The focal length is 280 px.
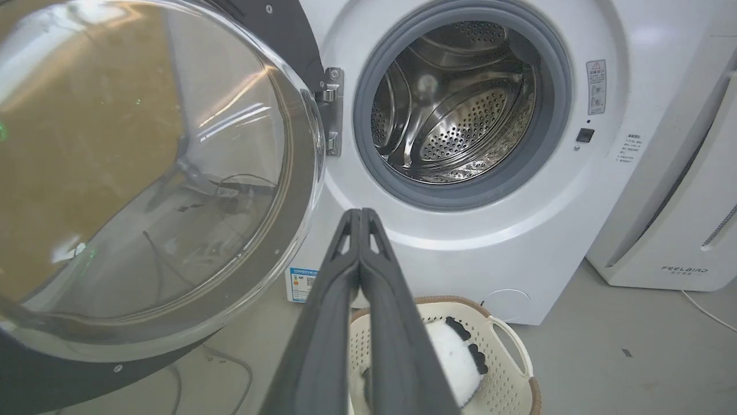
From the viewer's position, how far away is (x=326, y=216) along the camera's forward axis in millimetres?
530

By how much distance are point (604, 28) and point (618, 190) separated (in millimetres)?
263

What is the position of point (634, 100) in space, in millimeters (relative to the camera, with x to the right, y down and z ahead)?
(394, -147, 390)

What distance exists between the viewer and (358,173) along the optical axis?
505 mm

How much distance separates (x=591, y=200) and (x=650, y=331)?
52.8 cm

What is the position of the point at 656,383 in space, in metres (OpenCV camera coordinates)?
(0.641, 0.402, 0.568)

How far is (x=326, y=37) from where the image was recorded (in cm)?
39.0

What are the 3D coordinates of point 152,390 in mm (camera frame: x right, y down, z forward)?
(-405, 362, 514)

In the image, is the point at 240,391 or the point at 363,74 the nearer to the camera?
the point at 363,74

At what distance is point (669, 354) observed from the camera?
0.63 metres

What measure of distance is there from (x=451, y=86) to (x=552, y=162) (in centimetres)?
38.6

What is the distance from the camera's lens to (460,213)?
53.3cm

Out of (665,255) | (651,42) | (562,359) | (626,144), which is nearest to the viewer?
(651,42)

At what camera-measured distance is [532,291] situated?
1.966ft

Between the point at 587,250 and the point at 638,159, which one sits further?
the point at 587,250

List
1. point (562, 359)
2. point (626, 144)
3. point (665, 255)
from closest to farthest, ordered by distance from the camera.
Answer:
point (626, 144) < point (562, 359) < point (665, 255)

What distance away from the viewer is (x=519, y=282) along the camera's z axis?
0.59 m

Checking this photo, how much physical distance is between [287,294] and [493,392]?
460 mm

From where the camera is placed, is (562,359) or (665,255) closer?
(562,359)

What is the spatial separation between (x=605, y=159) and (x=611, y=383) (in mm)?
500

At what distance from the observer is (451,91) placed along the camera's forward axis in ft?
2.51

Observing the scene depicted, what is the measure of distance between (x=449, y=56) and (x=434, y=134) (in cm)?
20.7

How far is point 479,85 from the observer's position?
2.431 feet
